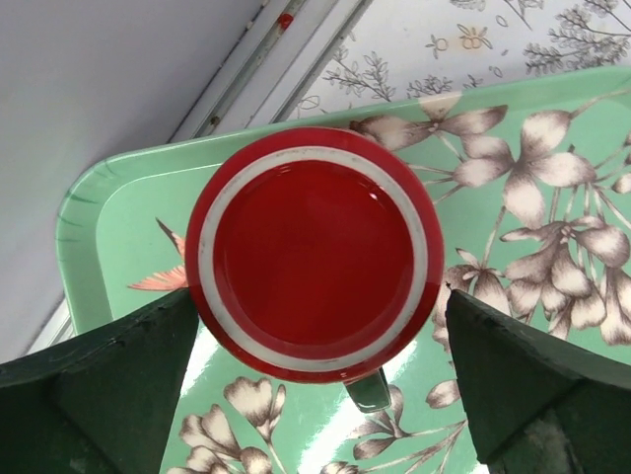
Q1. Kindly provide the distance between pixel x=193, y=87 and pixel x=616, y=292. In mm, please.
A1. 247

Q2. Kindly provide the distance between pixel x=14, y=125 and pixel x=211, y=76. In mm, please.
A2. 123

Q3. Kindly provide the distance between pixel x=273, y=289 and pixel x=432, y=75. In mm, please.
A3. 137

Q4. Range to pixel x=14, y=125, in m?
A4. 0.144

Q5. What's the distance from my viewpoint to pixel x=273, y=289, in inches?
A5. 5.3

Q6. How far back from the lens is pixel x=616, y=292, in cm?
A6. 20.8

